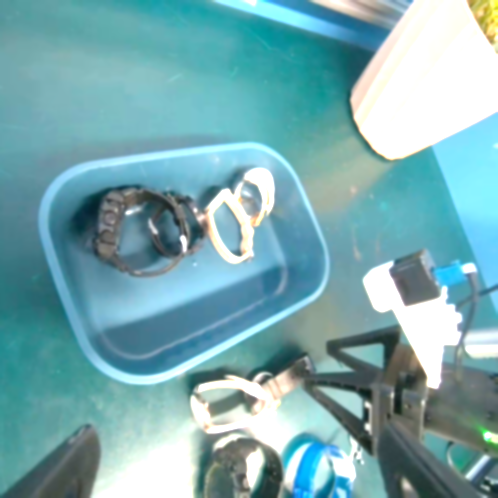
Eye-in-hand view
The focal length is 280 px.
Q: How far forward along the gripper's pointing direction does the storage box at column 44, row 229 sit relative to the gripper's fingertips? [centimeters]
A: 10.7 centimetres
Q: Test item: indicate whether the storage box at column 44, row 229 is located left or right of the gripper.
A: Left
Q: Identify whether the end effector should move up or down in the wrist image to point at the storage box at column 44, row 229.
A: Up
